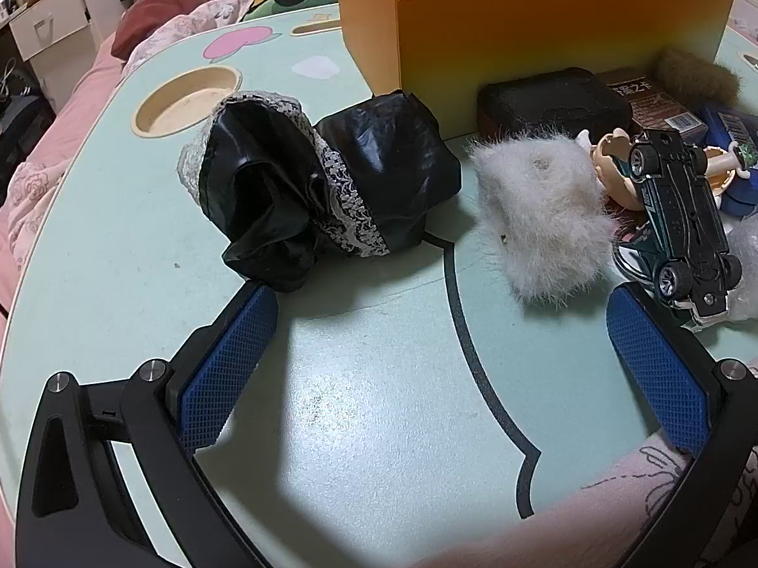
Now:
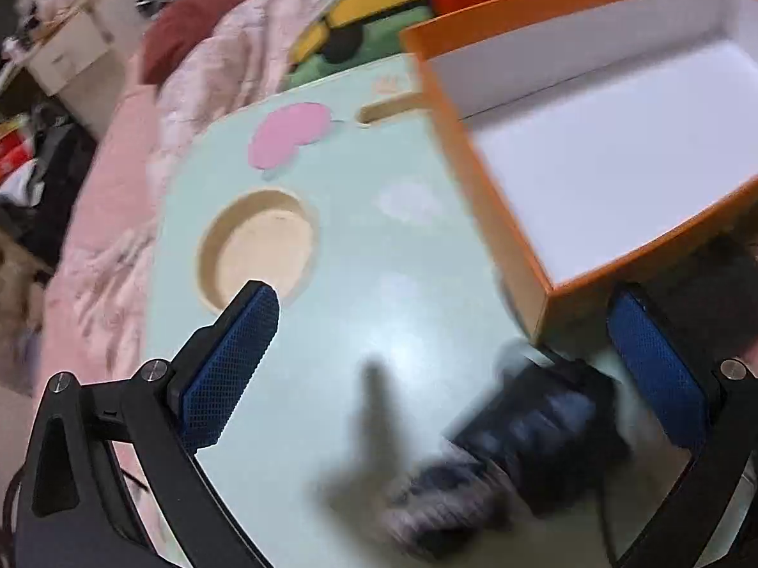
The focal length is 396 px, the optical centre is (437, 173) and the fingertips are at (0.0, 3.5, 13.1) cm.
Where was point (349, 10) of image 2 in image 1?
out of view
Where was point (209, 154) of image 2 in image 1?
[167, 58]
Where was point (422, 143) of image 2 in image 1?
[336, 43]
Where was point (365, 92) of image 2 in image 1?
[303, 20]
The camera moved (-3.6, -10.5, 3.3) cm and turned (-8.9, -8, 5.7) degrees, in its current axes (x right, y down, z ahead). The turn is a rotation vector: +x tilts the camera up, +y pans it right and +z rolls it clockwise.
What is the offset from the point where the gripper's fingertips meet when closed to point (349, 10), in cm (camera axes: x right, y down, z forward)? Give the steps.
In image 1: out of view, so can't triangulate
Depth by eye ~ 26.4 cm
Right of the camera ~ -6.3 cm
Down from the camera ~ -11.8 cm
Offset = (right, down, depth) - fingertips = (-6.3, -11.8, 26.4) - (0.0, 3.5, 13.1) = (-6.3, -15.3, 13.3) cm
Between the fingers? no
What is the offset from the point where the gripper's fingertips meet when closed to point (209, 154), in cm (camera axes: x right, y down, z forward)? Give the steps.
In image 1: (167, 58)
Lens distortion: too large to triangulate
Depth by eye ~ 24.2 cm
Right of the camera ~ -15.8 cm
Down from the camera ~ -1.3 cm
Offset = (right, down, depth) - fingertips = (-15.8, -1.3, 24.2) - (0.0, 3.5, 13.1) = (-15.8, -4.8, 11.1) cm
Between the fingers? no
